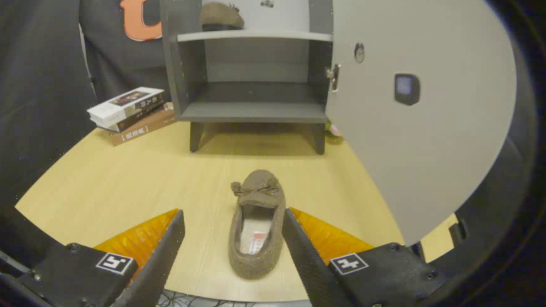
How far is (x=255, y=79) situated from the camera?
0.668 meters

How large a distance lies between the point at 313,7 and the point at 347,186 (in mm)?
586

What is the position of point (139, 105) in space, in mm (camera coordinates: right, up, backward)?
(-431, 176, -536)

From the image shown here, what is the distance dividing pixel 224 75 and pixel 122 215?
1.958 ft

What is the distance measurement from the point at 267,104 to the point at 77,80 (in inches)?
38.95

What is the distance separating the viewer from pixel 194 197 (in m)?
0.386

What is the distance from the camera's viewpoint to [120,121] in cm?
48.6

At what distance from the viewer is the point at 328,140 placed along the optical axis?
0.631m

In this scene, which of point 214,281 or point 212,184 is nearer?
point 214,281

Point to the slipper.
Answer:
(257, 225)

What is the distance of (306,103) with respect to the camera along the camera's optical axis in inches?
20.89

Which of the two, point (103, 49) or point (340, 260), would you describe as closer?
point (340, 260)

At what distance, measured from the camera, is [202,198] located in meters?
0.388

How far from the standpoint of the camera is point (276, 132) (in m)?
0.636

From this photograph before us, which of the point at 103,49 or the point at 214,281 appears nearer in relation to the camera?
the point at 214,281

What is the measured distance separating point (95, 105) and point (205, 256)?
1.083m

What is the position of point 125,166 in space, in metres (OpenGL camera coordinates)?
(-0.387, -0.052, -0.435)

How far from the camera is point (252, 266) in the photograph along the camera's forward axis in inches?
8.59
